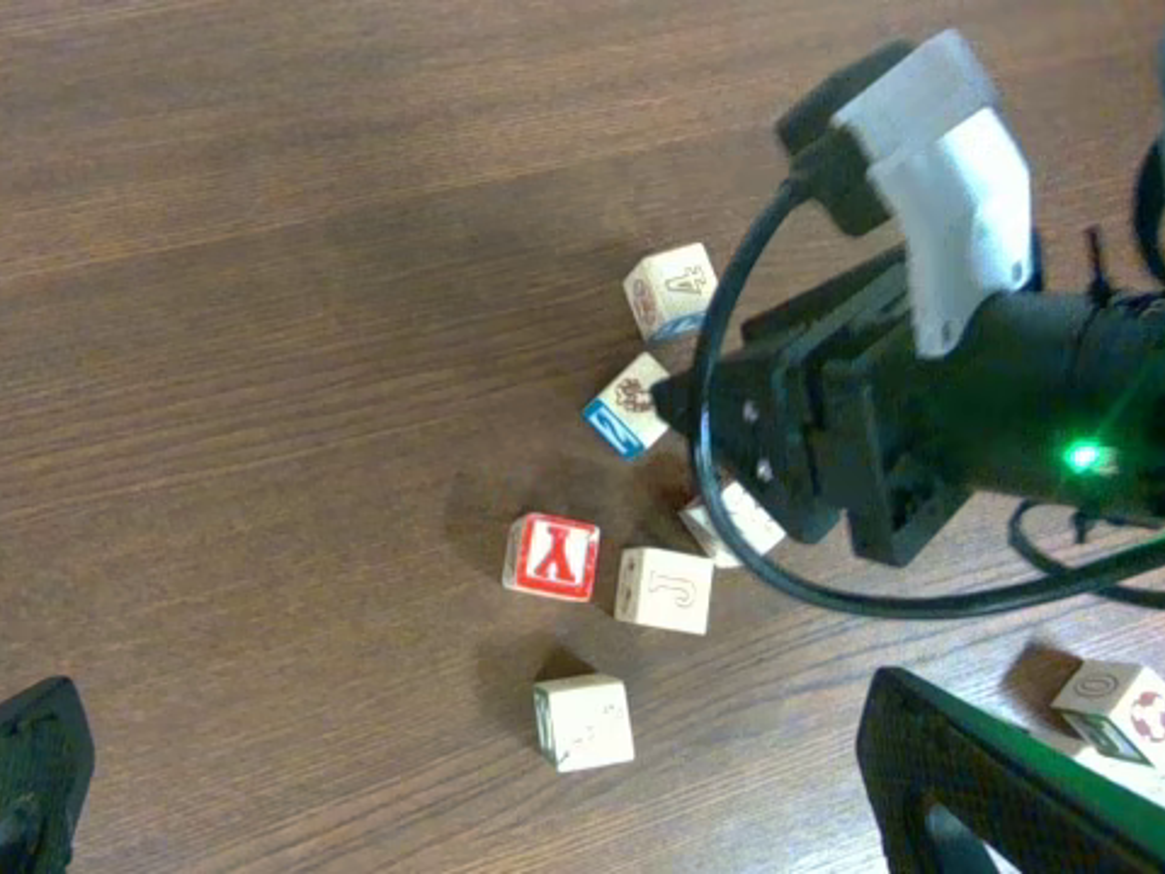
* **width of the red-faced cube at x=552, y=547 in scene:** 0.035m
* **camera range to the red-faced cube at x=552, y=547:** 0.313m
